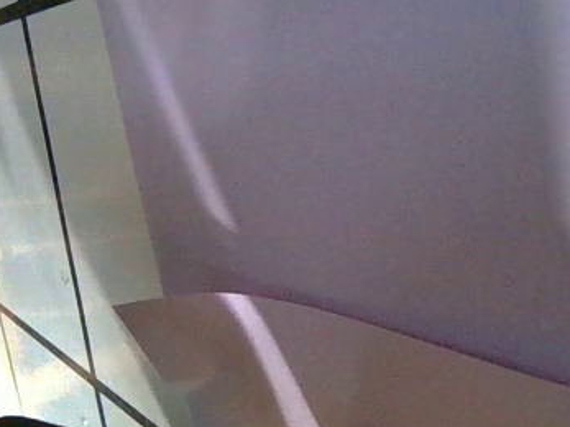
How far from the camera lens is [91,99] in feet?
0.47

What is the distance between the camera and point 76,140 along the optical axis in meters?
0.15

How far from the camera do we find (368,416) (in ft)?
0.29

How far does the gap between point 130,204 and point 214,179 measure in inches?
1.42

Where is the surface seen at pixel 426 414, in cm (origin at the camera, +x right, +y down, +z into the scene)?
(1.8, 2.5, 7.9)

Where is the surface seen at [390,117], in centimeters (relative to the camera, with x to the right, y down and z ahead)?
(1.2, -1.1, 7.4)

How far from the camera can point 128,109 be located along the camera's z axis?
12.8cm

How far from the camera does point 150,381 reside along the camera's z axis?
15.2 centimetres

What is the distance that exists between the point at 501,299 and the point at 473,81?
0.02 m

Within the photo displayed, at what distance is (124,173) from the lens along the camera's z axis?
0.451ft

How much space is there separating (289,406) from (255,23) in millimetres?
58

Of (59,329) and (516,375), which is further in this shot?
(59,329)

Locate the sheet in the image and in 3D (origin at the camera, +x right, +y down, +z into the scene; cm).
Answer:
(434,137), at (1.6, -0.8, 7.0)

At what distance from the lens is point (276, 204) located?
3.77 inches

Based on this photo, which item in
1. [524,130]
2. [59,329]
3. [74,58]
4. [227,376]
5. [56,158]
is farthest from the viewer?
[59,329]

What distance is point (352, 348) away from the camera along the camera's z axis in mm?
87

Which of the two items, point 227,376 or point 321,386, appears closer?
point 321,386

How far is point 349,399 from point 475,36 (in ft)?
0.17
